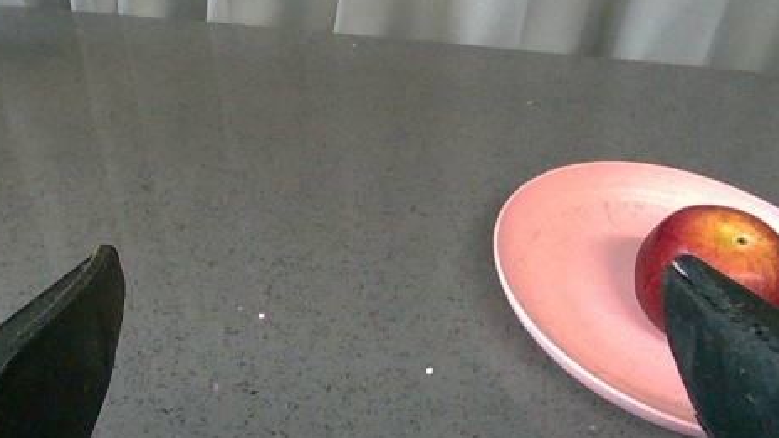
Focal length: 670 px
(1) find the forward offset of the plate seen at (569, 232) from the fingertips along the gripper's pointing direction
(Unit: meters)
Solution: 0.295
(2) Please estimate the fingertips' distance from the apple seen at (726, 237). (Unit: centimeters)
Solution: 33.6
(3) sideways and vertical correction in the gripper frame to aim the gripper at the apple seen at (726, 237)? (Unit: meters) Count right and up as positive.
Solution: (0.210, -0.161)
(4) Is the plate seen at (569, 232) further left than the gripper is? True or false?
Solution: false
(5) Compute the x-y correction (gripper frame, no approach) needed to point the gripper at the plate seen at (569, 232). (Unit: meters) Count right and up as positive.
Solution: (0.164, -0.226)
